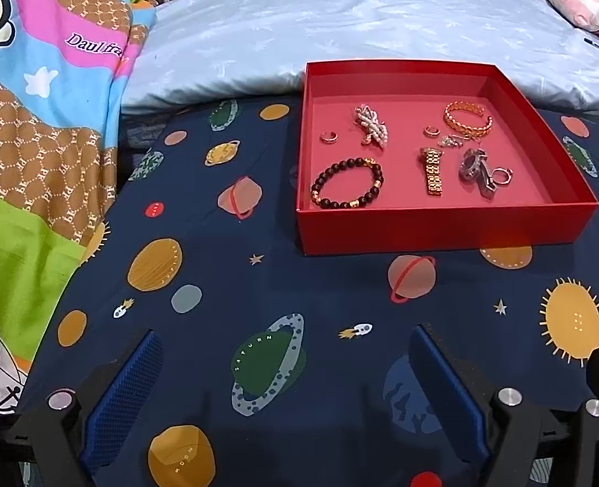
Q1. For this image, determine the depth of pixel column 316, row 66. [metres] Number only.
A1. 0.359

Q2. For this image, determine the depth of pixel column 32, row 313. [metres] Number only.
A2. 0.268

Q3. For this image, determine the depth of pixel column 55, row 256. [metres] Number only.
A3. 0.307

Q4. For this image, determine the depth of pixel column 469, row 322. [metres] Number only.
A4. 0.205

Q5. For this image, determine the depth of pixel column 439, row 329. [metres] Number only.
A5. 0.207

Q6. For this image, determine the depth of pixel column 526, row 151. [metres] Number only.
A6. 0.293

